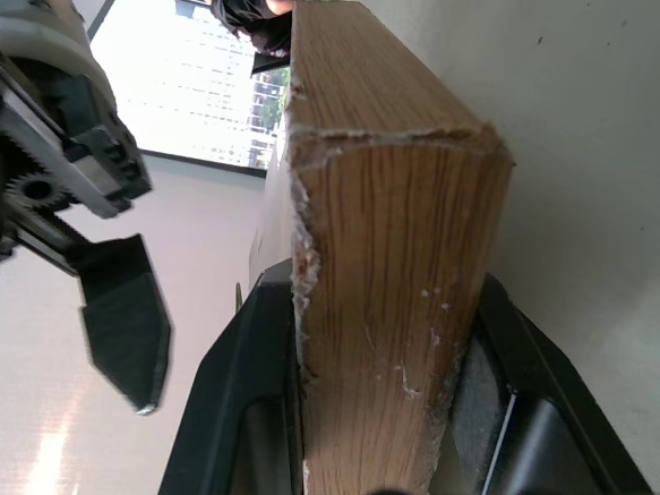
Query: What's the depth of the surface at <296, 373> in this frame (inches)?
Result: 2.7 in or so.
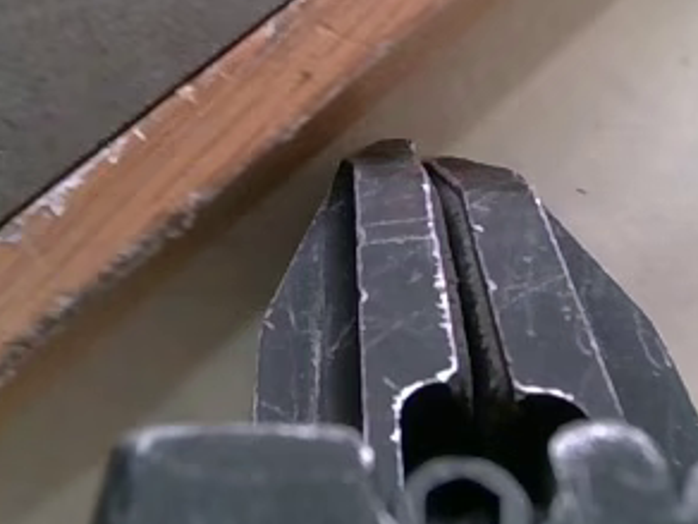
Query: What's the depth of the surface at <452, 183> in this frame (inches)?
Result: 3.4 in or so.
